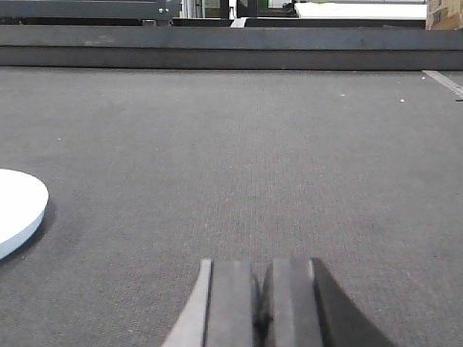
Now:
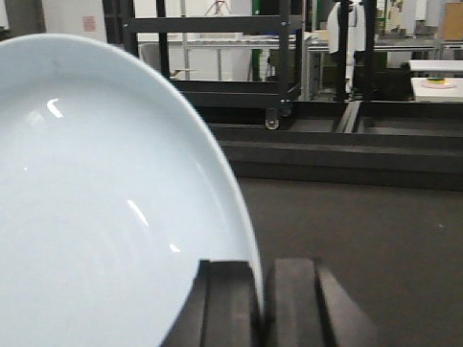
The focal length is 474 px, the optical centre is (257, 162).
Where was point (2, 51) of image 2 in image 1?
out of view
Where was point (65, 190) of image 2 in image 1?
out of view
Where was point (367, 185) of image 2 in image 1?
[261, 70]
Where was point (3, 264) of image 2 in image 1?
out of view
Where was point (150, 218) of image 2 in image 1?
out of view
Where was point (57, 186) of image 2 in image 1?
out of view
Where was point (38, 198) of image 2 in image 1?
out of view
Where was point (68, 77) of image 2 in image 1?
out of view
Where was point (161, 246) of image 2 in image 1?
out of view
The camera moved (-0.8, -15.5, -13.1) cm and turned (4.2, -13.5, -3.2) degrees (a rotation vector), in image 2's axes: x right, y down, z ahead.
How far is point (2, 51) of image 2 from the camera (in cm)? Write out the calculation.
In image 1: out of view, so can't triangulate
Estimated depth ≈ 17.8 cm
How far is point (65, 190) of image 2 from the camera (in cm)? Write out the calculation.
In image 1: out of view, so can't triangulate
Estimated depth ≈ 17.7 cm
